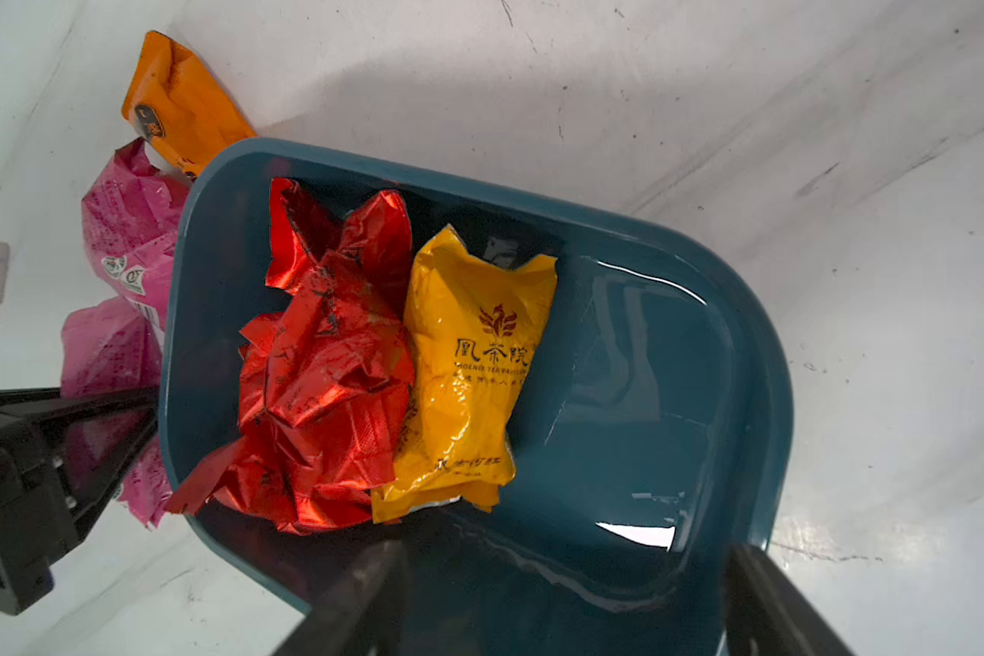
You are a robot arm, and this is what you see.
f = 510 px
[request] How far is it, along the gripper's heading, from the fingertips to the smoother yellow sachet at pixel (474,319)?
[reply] 92 millimeters forward.
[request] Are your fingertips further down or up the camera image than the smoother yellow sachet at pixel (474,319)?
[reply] In the camera image, the fingertips appear further down.
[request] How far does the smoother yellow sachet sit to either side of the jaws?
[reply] 34 millimeters left, approximately.
